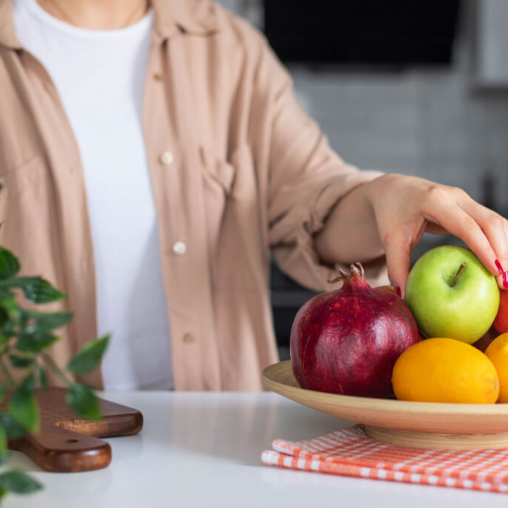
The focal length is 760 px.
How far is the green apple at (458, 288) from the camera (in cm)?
72.1
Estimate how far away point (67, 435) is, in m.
0.663
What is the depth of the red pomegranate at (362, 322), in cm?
65.8
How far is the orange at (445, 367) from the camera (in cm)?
61.1
